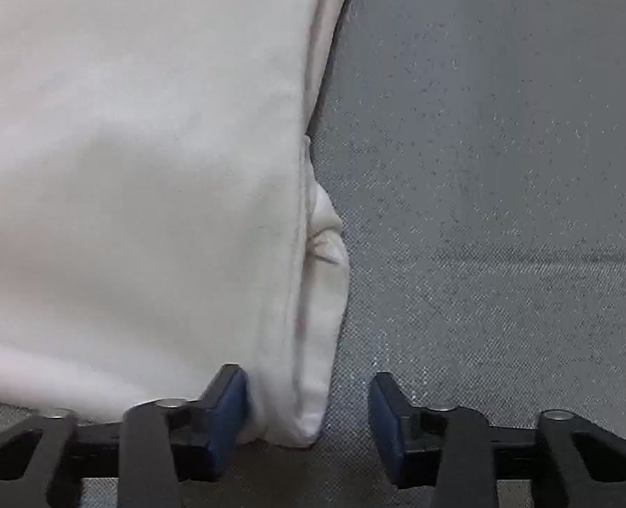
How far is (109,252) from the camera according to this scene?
16.3 centimetres

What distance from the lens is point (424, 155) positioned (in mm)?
203

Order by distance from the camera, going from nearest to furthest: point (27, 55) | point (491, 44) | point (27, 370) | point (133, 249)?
point (27, 370)
point (133, 249)
point (27, 55)
point (491, 44)

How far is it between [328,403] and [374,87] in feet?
0.415

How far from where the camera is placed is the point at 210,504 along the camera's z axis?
0.511ft

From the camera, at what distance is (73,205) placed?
16.6 cm

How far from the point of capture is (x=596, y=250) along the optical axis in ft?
0.650

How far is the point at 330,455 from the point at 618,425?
0.380 ft

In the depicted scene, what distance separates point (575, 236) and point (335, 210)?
0.100 metres

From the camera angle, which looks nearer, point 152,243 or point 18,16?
point 152,243

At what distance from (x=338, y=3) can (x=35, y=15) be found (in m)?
0.135

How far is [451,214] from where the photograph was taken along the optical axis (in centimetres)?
19.6

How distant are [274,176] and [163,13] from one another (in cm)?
9.3

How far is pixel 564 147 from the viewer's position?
0.697ft

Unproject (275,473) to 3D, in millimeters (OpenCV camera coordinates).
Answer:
(-12, 71, 161)

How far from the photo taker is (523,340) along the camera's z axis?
0.184m

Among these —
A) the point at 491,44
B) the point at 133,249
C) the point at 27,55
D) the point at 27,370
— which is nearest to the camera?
the point at 27,370

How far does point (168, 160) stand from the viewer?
6.65 inches

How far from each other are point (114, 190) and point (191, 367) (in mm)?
67

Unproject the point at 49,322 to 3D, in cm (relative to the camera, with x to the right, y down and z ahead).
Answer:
(-8.5, 2.2, 15.6)

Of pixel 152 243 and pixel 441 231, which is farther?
pixel 441 231

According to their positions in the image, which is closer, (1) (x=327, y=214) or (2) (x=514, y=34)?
(1) (x=327, y=214)

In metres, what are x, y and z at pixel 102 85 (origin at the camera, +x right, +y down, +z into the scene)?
(-0.079, -0.063, 0.181)
